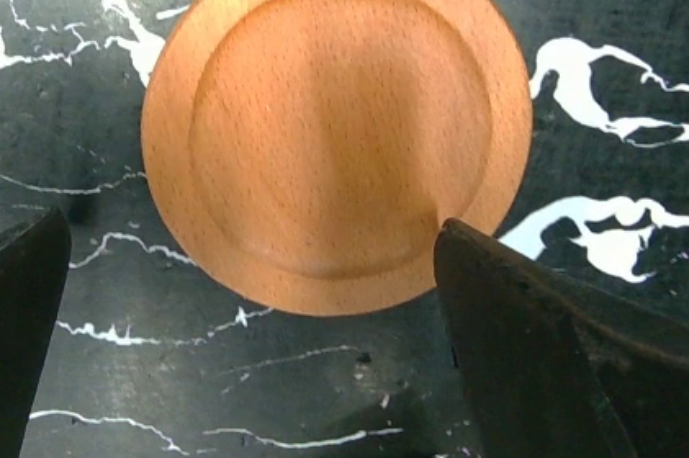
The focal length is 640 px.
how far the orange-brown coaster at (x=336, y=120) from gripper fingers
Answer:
0.032 m
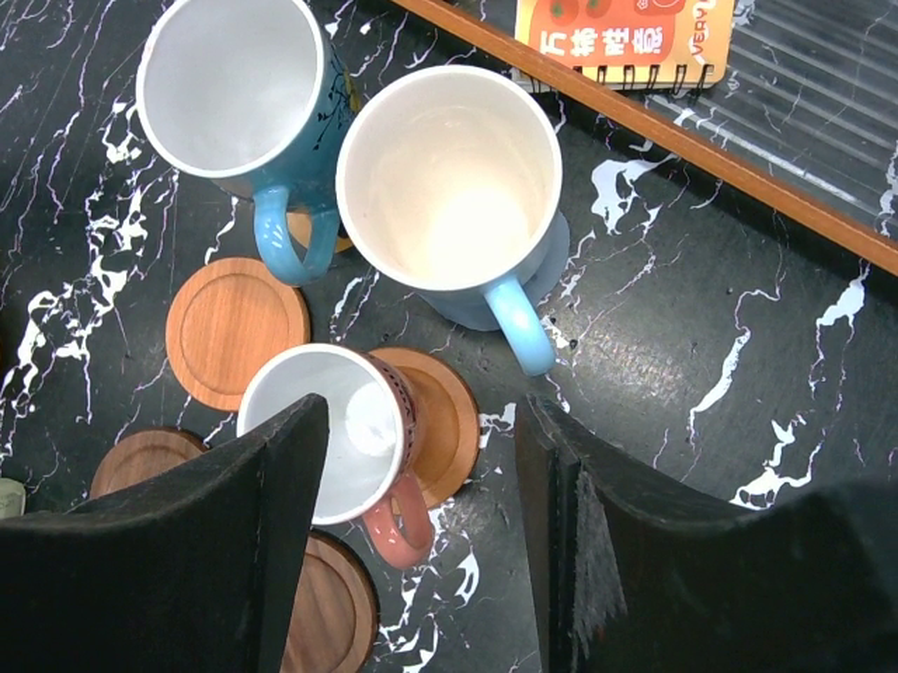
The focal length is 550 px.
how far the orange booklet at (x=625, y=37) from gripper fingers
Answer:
0.234 m
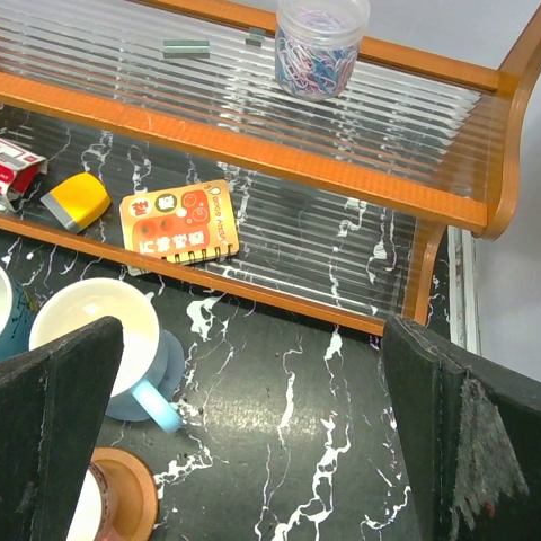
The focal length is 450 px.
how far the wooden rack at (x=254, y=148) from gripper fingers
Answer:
0.170 m
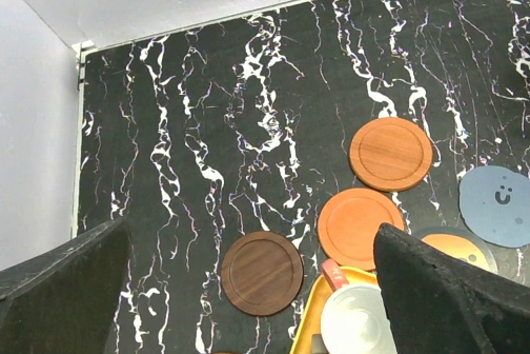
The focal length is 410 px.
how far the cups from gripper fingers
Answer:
0.220 m
